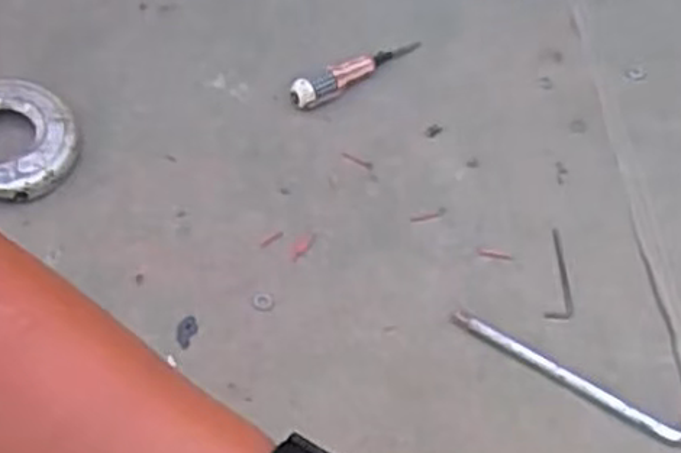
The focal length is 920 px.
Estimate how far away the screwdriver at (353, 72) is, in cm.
104.5
